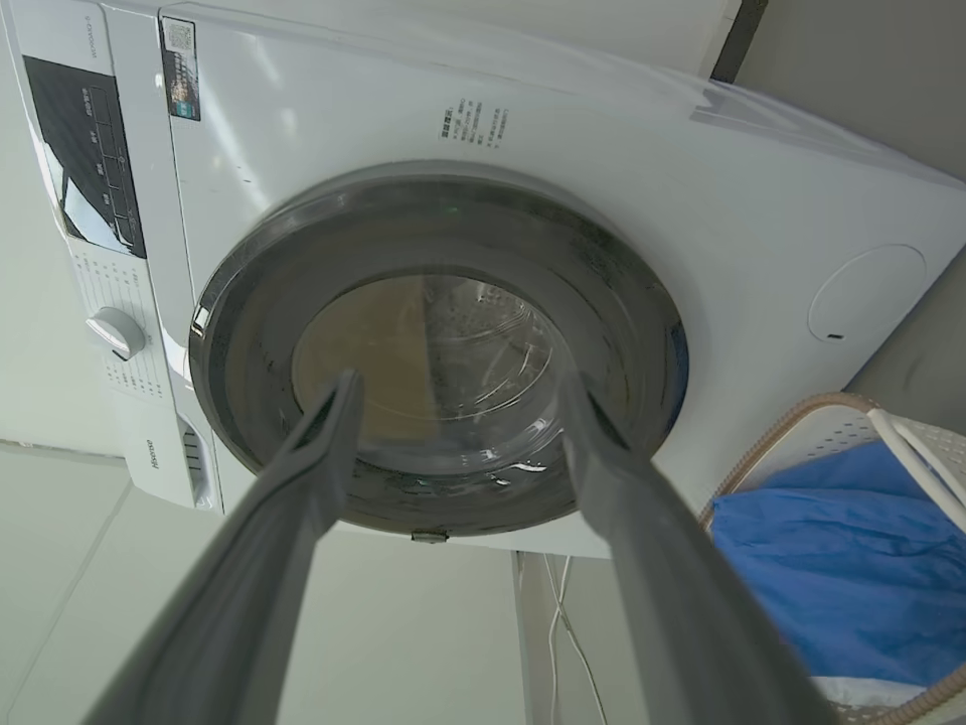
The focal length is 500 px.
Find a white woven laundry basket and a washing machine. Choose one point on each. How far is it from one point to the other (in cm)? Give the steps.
White woven laundry basket: pixel (942, 451), depth ≈ 35.1 cm
Washing machine: pixel (441, 202), depth ≈ 36.1 cm
Gap across the image ≈ 41.3 cm
Depth gap = 36.1 - 35.1 = 1.0 cm
Straight-line distance = sqrt(gap across the image^2 + depth gap^2) = sqrt(41.3^2 + 1.0^2) = 41.3 cm
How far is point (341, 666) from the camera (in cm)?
121.7
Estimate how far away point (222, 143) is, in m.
0.385
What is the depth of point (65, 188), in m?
0.423
